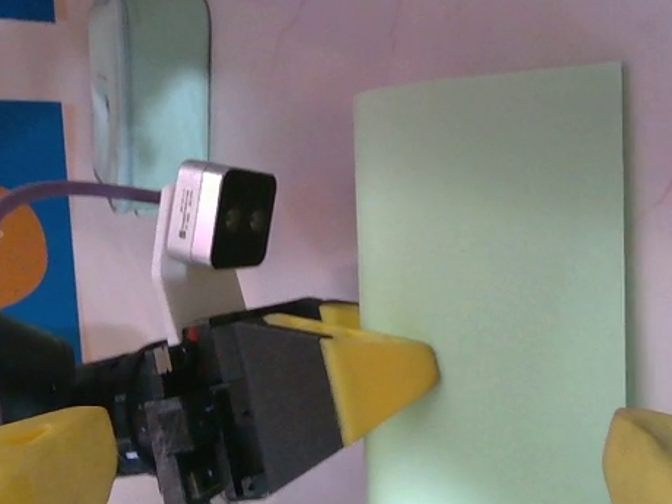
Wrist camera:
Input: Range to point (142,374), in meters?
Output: 0.246 m
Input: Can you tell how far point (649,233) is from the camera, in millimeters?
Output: 171 mm
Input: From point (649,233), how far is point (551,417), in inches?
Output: 2.6 in
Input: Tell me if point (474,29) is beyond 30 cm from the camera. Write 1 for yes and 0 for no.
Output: 0
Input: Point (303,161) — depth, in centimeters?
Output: 39.2 cm
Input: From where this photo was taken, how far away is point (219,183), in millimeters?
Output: 225 mm
